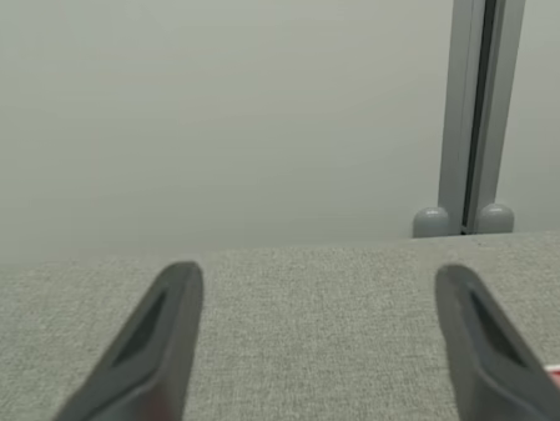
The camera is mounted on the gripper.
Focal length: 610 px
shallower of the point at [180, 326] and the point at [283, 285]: the point at [180, 326]
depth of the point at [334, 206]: 0.662 m
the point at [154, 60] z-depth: 0.596 m
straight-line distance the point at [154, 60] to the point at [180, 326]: 0.541 m
